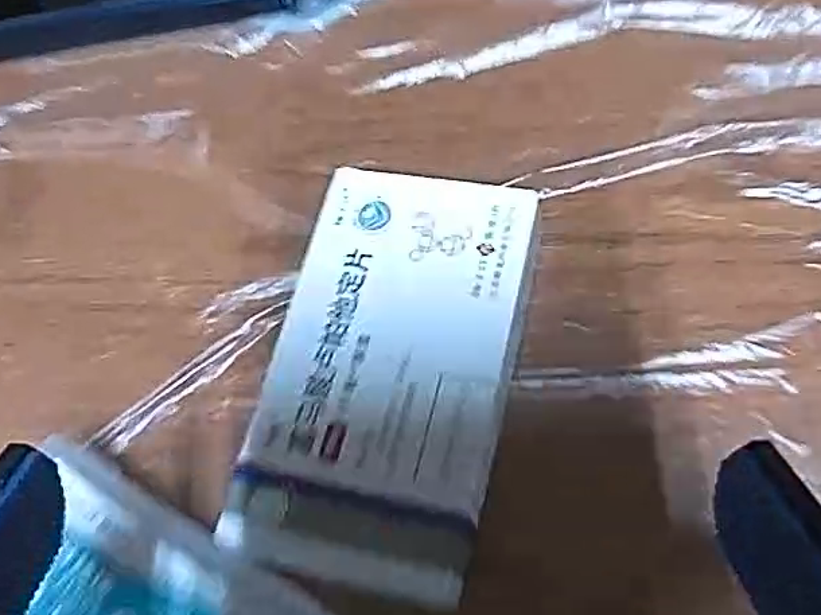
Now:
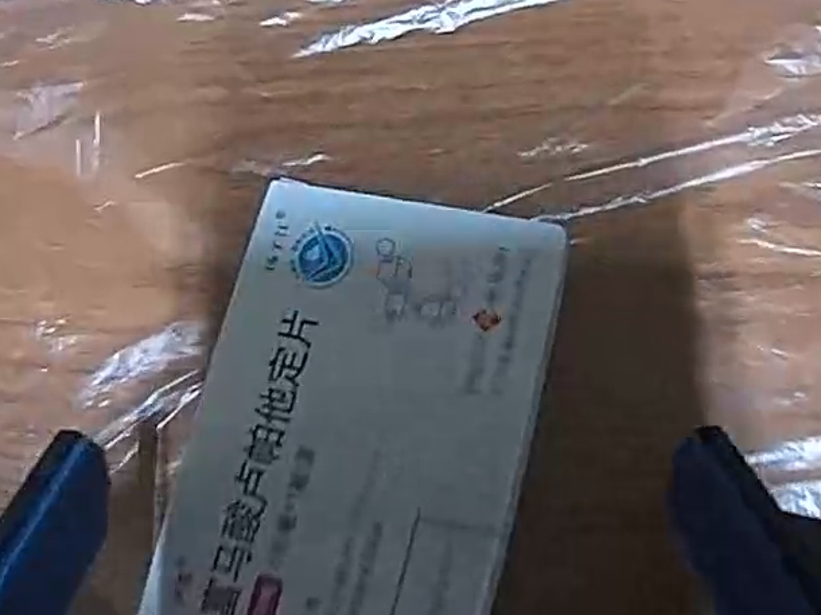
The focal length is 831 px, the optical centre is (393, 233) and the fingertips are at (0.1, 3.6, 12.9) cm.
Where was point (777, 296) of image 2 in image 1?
[692, 248]
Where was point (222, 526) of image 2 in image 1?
[304, 391]
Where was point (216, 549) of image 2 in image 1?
[299, 406]
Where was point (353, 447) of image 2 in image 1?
[396, 334]
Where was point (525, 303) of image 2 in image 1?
[511, 238]
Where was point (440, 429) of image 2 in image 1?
[455, 320]
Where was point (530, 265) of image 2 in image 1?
[514, 214]
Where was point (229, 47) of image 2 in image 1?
[300, 88]
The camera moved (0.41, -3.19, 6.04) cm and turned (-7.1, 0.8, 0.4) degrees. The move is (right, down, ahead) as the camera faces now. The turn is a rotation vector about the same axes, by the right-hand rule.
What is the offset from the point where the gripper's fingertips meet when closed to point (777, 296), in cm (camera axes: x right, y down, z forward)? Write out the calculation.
Same point in image 1: (692, 248)
Lens distortion: large, but it has little effect on this depth
Without the rotation = (692, 248) rotated by (7.1, -0.8, -0.4) degrees = (680, 143)
Disparity in y = 143 − 296 = -153 px
Pixels from centre = 143 − 233 = -90 px
Depth = (focal length × move down − pixels from centre × move ahead) / disparity = (831 × (-3.19) − (-90) × 6.04) / (-153) = (-2650.89 − (-543.6)) / (-153) = -2107.29 / (-153) = 13.8 cm
Right of the camera ≈ 6.9 cm
Down from the camera ≈ 1.1 cm
Offset = (right, down, depth) − fingertips = (6.9, 1.1, 13.8) − (0.1, 3.6, 12.9) = (6.8, -2.5, 0.9) cm
Between the fingers? no
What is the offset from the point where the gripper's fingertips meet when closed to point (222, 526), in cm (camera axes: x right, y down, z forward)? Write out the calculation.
Same point in image 1: (304, 391)
Lens distortion: large, but it has little effect on this depth
Without the rotation = (304, 391) rotated by (7.1, -0.8, -0.4) degrees = (294, 287)
Disparity in y = 287 − 526 = -239 px
Pixels from centre = 287 − 233 = 54 px
Depth = (focal length × move down − pixels from centre × move ahead) / disparity = (831 × (-3.19) − 54 × 6.04) / (-239) = (-2650.89 − 326.16) / (-239) = -2977.05 / (-239) = 12.5 cm
Right of the camera ≈ -2.7 cm
Down from the camera ≈ 4.7 cm
Offset = (right, down, depth) − fingertips = (-2.7, 4.7, 12.5) − (0.1, 3.6, 12.9) = (-2.8, 1.1, -0.4) cm
Between the fingers? maybe
